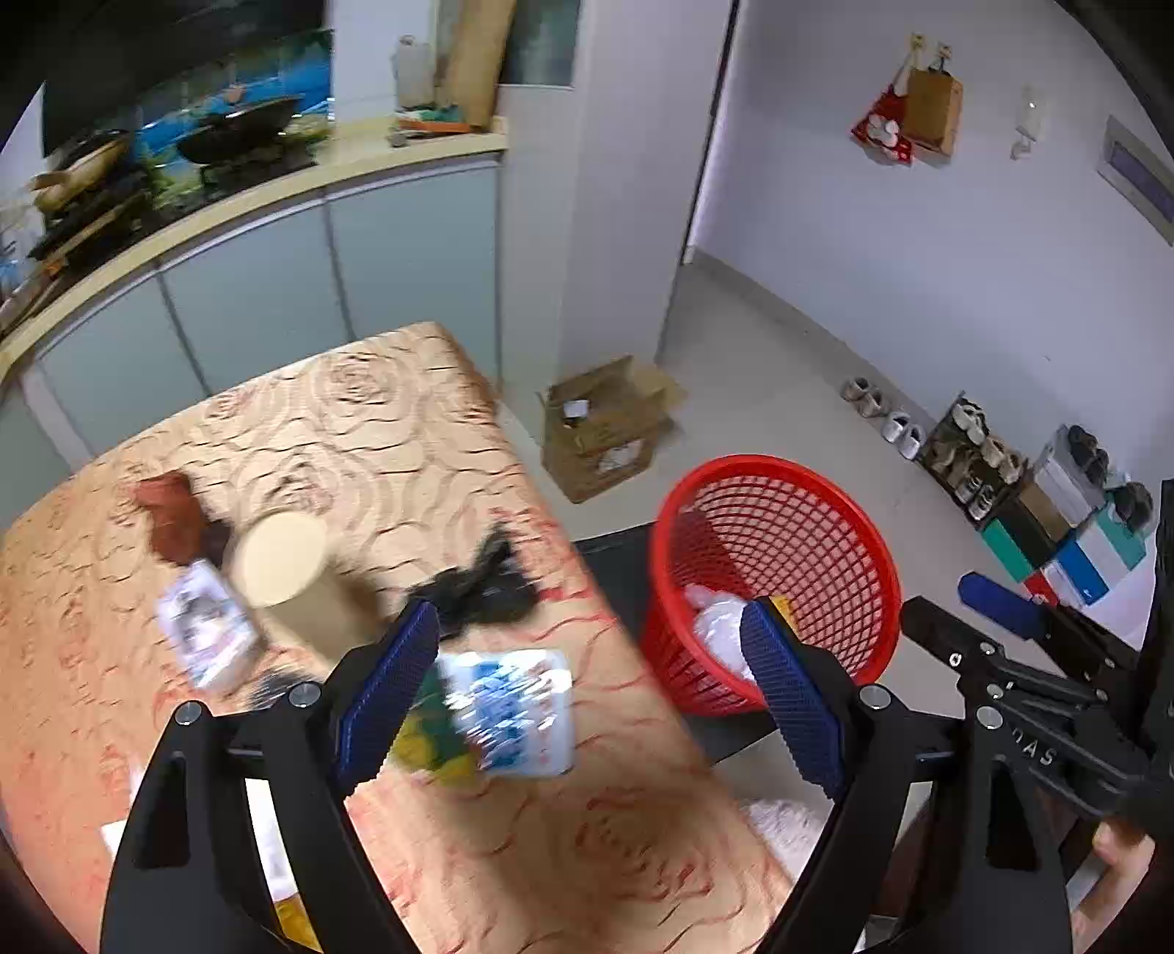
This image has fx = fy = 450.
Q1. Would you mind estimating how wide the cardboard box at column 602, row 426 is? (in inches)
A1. 15.0

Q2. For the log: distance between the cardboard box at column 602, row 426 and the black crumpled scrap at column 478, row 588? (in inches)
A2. 31.5

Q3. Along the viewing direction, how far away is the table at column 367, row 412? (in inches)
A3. 13.1

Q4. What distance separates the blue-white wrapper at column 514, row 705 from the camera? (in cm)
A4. 21.1

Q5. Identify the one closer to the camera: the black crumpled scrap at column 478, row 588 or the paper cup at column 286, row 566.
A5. paper cup

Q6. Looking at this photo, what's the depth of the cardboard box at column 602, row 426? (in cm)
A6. 98.6

